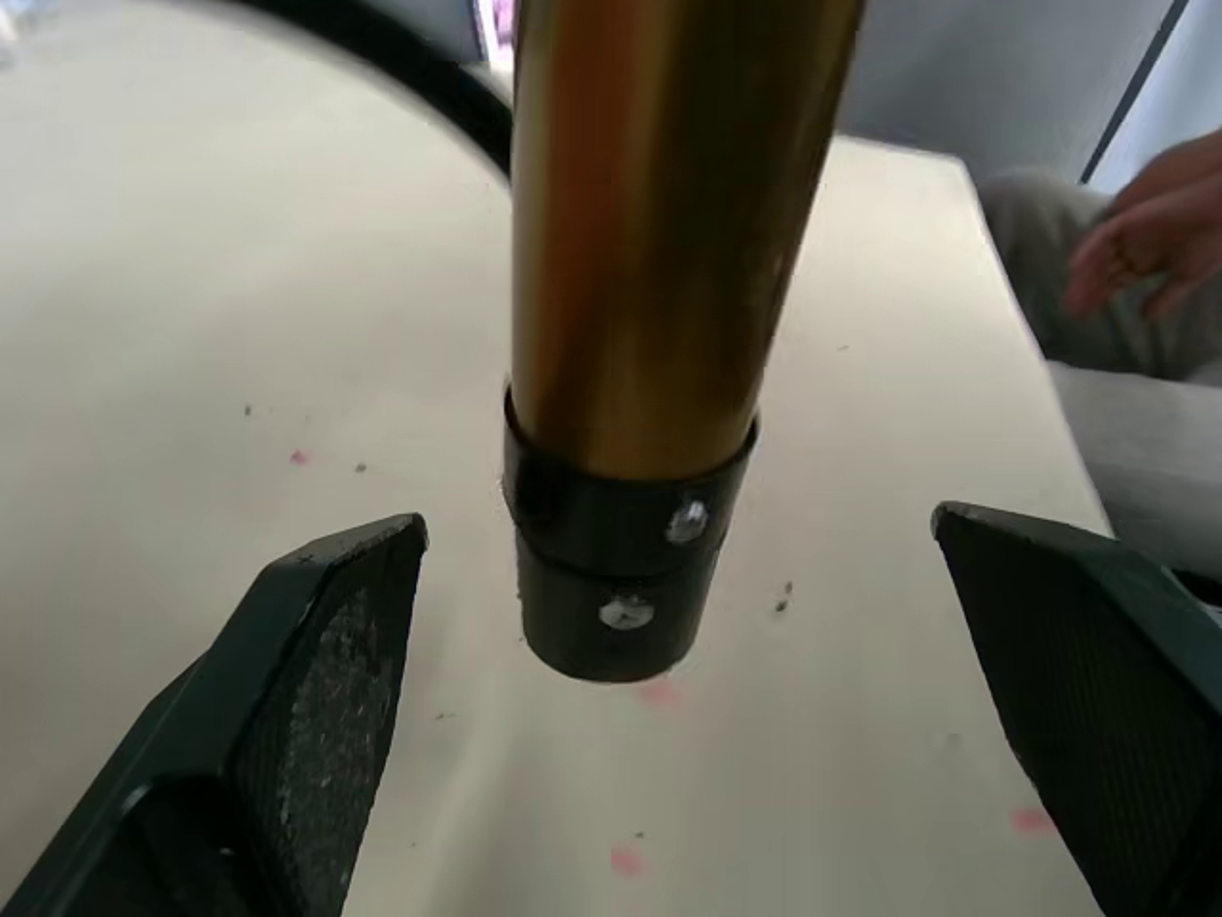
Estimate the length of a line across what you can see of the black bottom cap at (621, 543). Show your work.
Actual span: about 2.6 cm
Edge pixels: (516, 530), (718, 555)
Span in the image = sqrt((718 - 516)^2 + (555 - 530)^2) = 204 px
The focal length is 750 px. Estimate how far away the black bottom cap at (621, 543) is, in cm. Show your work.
Distance from the camera = focal length * actual span / span in the image = 750 * 2.6 / 204 = 9.6 cm
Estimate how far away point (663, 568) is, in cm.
8.8
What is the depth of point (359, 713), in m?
0.077
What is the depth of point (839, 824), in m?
0.143
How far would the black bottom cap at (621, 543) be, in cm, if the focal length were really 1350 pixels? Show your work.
Distance from the camera = focal length * actual span / span in the image = 1350 * 2.6 / 204 = 17.2 cm
